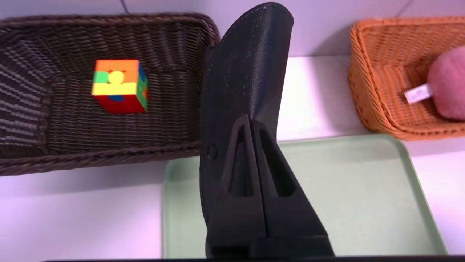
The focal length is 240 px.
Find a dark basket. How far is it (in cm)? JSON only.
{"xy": [108, 160], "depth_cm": 26.4}
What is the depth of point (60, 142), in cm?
33.8
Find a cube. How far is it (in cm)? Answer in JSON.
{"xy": [118, 87], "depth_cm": 30.5}
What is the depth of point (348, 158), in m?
0.375
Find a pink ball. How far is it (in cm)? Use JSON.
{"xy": [449, 87], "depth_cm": 37.1}
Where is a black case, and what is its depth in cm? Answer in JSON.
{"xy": [251, 61], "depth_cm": 12.0}
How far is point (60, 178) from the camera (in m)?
0.339
